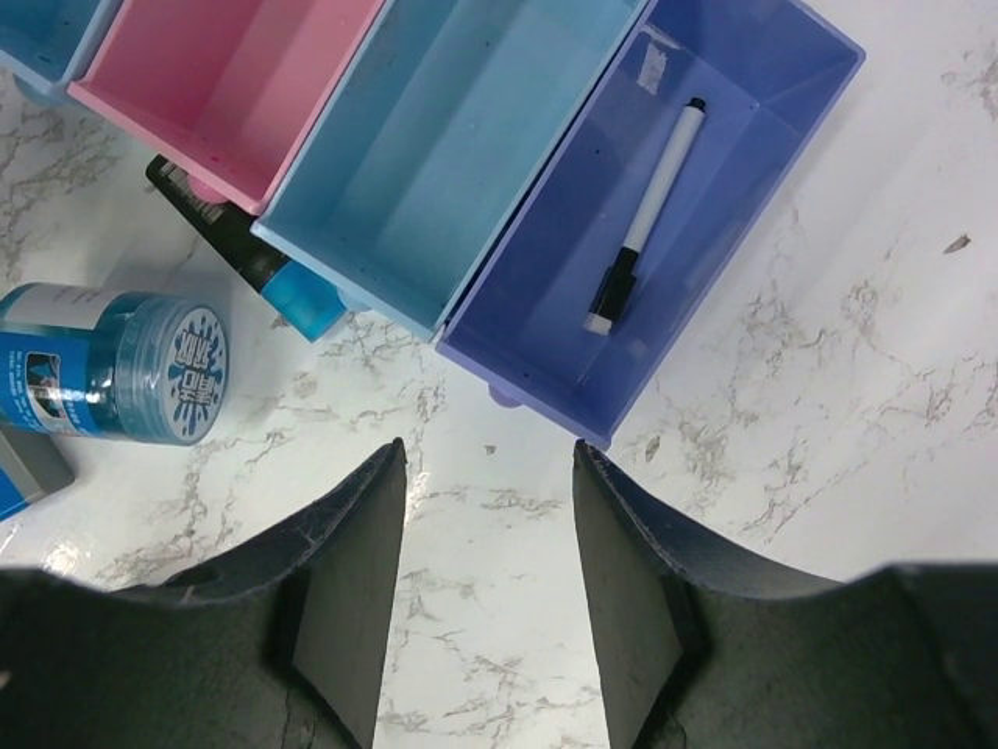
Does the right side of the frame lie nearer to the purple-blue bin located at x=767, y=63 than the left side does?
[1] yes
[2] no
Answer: 1
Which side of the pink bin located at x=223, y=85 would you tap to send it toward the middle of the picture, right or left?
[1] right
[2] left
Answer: 2
